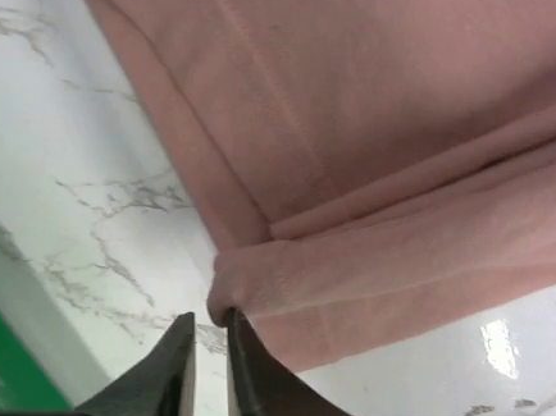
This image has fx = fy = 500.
Straight-line range from the fingertips to the cloth at <384, 123>: 84 millimetres.
